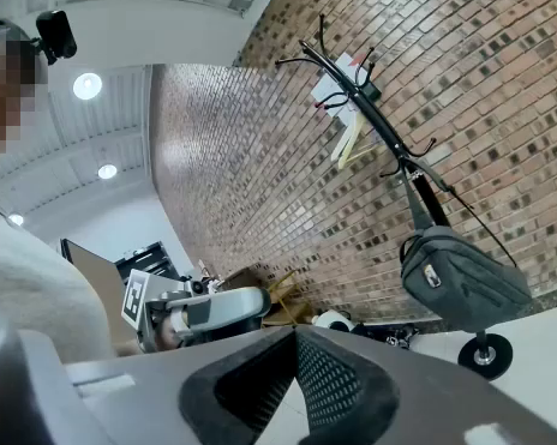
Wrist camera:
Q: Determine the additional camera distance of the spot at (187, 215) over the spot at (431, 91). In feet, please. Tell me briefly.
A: Close to 9.8 ft.
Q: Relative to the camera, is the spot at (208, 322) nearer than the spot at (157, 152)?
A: Yep
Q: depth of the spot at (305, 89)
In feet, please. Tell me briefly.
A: Looks like 3.1 ft.
